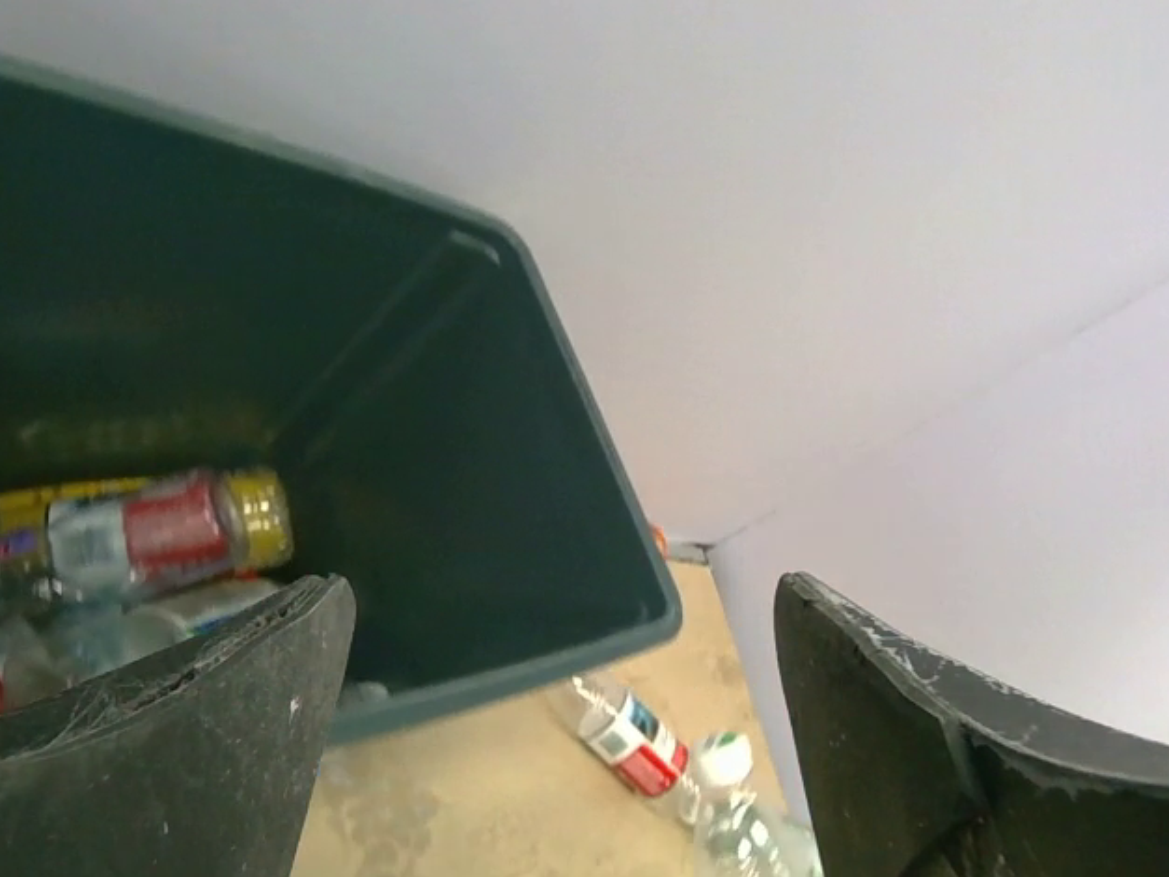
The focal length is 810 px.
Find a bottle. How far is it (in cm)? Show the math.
Position in the image: (114, 549)
Edge pixels: (82, 499), (111, 601)
Span in pixels = √((111 − 82)² + (601 − 499)²) = 106 px
Actual span ≈ 6.3 cm
Distance = focal length × actual span / span in pixels = 810 × 6.3 / 106 = 48.1 cm
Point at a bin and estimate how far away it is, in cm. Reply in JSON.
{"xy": [137, 293], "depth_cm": 40.7}
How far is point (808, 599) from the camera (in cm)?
12.5
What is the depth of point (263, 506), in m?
0.529
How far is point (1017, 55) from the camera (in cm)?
50.5
